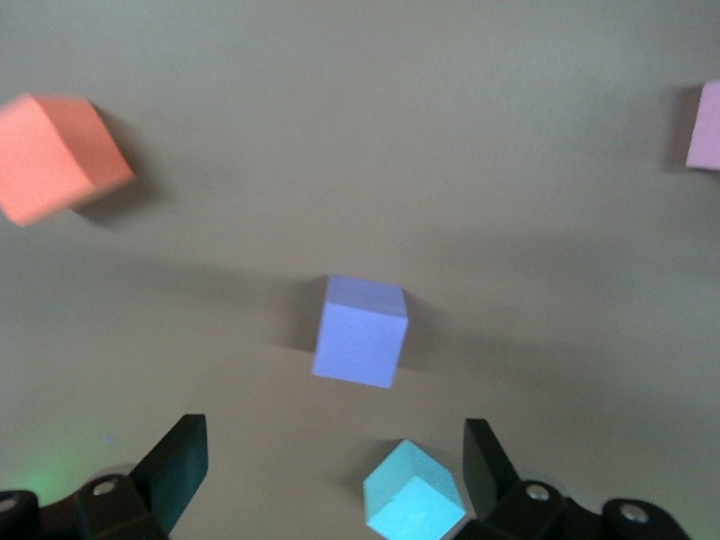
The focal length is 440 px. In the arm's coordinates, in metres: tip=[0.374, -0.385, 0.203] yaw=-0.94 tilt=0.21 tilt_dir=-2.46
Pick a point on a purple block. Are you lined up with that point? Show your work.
Purple block: pixel (360, 330)
Spot straight below the gripper: (346, 298)
Offset right in the image ≈ 0.010 m
Offset up in the image ≈ -0.021 m
Image right, in the arm's axes = (cos(yaw), sin(yaw)) = (cos(-0.94), sin(-0.94)) = (0.590, -0.808)
Image up, in the arm's axes = (-sin(yaw), cos(yaw)) = (0.808, 0.590)
Move = offset right × image right + offset up × image up = 0.010 × (0.590, -0.808) + (-0.021) × (0.808, 0.590) = (-0.011, -0.020) m
Target = tip + move = (0.374, -0.385) + (-0.011, -0.020) = (0.363, -0.405) m
Distance to move = √((-0.011)² + (-0.020)²) = 0.023 m
Lined up (within 0.02 m)? 0.023 ≥ 0.02, so no
